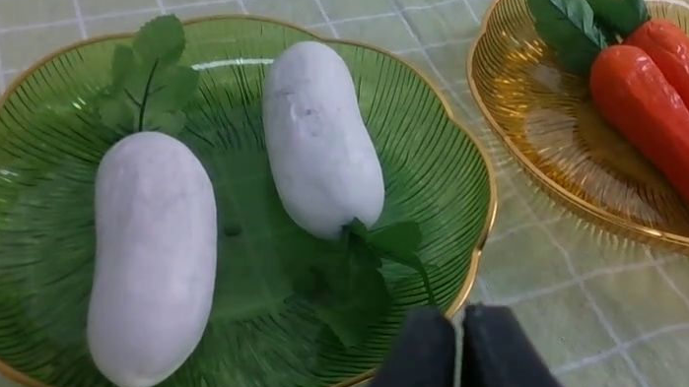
Looking at this photo, what's the depth of the spot at pixel <343, 381> in m? Leave out the unit. Answer: 0.350
Looking at this photo, what's the depth of the spot at pixel <170, 3> in m? Leave out the unit. Answer: 0.576
Looking at this photo, what's the depth of the spot at pixel <152, 48> in m? Leave out the unit. Answer: 0.447
Looking at this photo, what's the depth of the spot at pixel <556, 27> in m? Leave out the unit. Answer: 0.535
